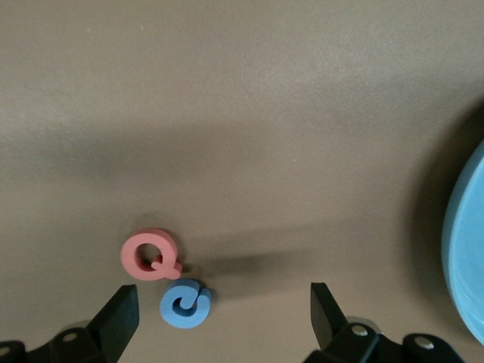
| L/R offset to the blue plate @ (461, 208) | 5.0 inches right |
